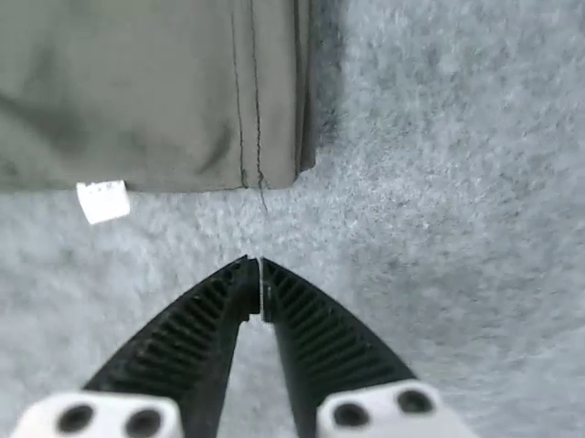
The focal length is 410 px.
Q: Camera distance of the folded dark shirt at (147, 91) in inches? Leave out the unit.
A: 5.5
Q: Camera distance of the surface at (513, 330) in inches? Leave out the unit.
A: 7.5
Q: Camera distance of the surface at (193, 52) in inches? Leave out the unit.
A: 5.3
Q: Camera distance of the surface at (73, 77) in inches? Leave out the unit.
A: 5.6
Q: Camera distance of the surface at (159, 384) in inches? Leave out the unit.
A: 3.3
